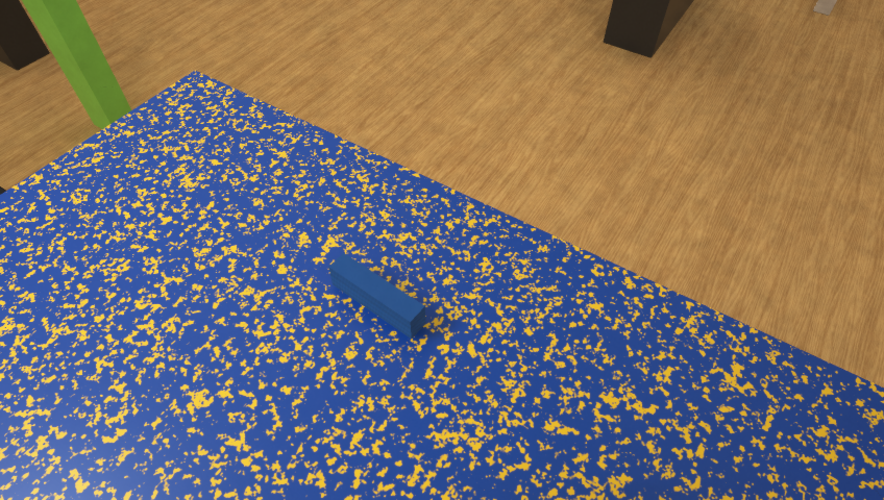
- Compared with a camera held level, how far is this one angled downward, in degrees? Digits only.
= 51
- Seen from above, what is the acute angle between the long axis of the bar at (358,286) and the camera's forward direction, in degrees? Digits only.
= 53
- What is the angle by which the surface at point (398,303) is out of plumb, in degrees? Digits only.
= 90
